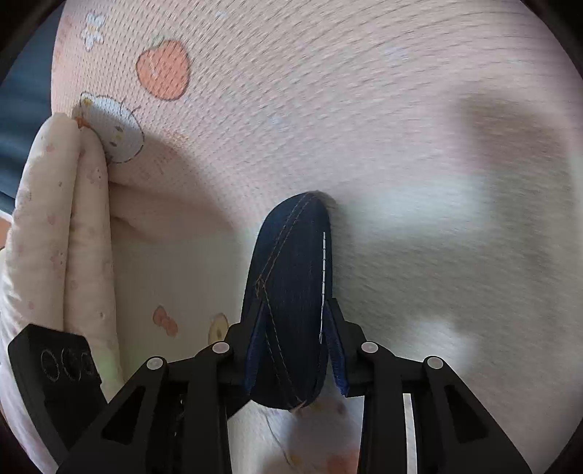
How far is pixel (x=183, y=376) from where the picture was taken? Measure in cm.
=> around 6.1 cm
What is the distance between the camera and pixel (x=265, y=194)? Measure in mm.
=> around 214 mm
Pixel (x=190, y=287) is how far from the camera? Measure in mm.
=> around 296 mm
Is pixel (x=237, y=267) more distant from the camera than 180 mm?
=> yes
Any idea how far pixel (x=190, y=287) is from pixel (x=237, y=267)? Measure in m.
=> around 0.107 m
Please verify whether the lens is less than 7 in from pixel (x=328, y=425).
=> yes
